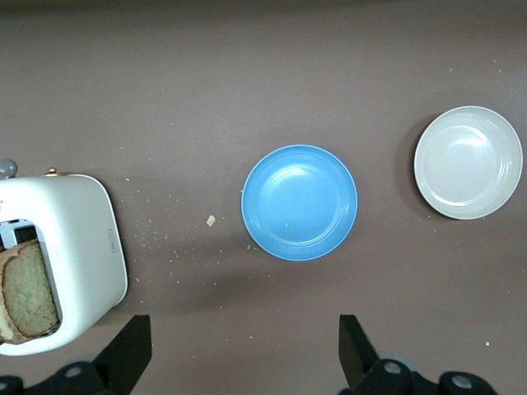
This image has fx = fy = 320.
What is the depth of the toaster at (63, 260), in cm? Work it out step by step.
Actual size ≈ 23.1 cm
Opposite edges: (63, 174), (63, 345)
Apparent size = 345 − 174 = 171 px
Distance from the camera = focal length × actual size ÷ apparent size = 320 × 23.1 ÷ 171 = 43.2 cm
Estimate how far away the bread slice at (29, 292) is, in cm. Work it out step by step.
Actual size ≈ 11.0 cm
Opposite edges: (29, 241), (29, 340)
Apparent size = 340 − 241 = 99 px
Distance from the camera = focal length × actual size ÷ apparent size = 320 × 11.0 ÷ 99 = 35.6 cm
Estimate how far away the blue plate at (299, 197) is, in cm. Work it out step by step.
Actual size ≈ 19.8 cm
Opposite edges: (299, 145), (299, 260)
Apparent size = 260 − 145 = 115 px
Distance from the camera = focal length × actual size ÷ apparent size = 320 × 19.8 ÷ 115 = 55.1 cm
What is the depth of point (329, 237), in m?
0.558
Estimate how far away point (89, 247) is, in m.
0.434
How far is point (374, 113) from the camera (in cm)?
55.7
